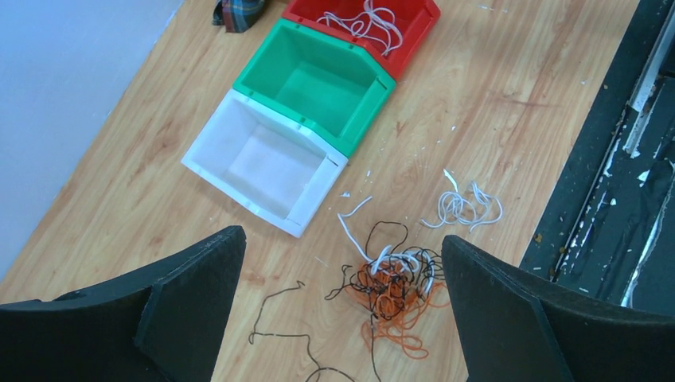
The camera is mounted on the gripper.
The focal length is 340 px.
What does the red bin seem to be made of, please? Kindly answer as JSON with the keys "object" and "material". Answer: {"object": "red bin", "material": "plastic"}
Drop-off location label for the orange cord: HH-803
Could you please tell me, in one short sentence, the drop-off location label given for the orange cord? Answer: The drop-off location label for the orange cord is HH-803.
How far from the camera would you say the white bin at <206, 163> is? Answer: Approximately 476 mm
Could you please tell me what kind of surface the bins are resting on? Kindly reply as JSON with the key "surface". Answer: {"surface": "light wood-grain tabletop"}
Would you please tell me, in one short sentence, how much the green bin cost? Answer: I'm sorry, but the photo can't show what the green bin cost.
